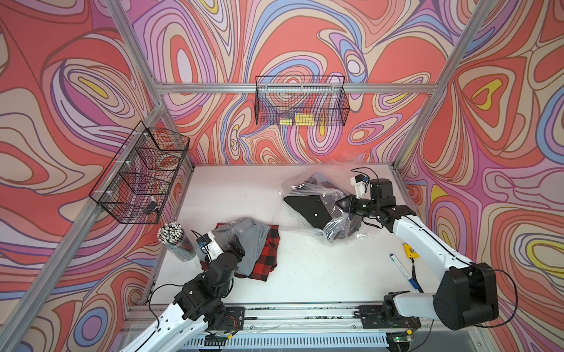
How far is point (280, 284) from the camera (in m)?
0.826
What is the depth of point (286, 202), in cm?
101.8
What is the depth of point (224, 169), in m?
1.270
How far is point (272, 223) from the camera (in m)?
0.941
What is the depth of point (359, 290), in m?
0.845
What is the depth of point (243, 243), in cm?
85.3
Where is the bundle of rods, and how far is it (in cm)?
(171, 235), 75.0 cm
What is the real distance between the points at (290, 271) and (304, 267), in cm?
5.8
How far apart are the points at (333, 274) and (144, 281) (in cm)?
75.2
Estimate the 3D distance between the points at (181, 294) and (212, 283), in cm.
7.8
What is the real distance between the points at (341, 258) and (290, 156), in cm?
61.7
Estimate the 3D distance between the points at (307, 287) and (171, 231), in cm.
55.0
